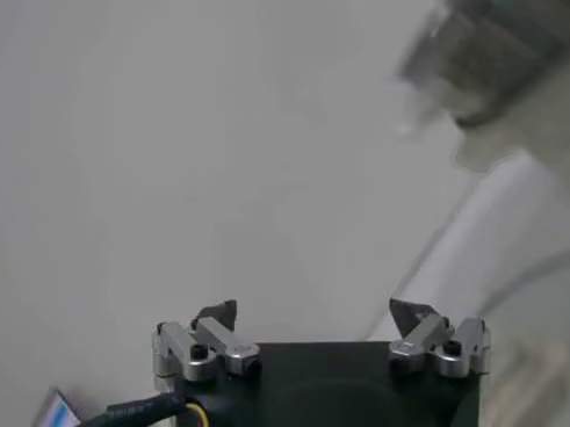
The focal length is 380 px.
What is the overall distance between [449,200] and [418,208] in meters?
0.05

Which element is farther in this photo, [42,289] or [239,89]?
[42,289]

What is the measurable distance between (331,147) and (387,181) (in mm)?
110

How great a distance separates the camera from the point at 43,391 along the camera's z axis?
0.78 m

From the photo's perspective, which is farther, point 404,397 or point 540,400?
point 540,400

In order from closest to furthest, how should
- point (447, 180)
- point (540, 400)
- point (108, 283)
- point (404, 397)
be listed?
1. point (404, 397)
2. point (540, 400)
3. point (447, 180)
4. point (108, 283)

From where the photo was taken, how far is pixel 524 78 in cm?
22.9

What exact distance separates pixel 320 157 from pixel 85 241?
1.522 ft

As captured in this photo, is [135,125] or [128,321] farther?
[128,321]

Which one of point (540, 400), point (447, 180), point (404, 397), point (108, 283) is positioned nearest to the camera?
point (404, 397)

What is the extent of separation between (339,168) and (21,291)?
0.66 meters

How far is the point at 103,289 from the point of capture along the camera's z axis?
728mm

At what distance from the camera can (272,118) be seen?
0.65 meters

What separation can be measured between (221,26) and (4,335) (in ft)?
2.40

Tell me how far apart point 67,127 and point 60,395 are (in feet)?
1.76

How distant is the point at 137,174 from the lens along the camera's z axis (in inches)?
27.03

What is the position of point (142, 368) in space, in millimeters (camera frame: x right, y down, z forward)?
(-279, 303, 746)

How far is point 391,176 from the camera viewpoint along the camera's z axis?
2.098 ft

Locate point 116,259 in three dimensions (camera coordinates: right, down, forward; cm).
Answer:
(-31.4, 8.6, 71.6)

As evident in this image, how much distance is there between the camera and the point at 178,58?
2.124ft

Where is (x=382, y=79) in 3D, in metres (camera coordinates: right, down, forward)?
(0.159, -0.218, 0.618)

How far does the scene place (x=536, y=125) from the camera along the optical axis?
0.829 ft

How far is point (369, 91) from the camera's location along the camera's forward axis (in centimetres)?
62.2
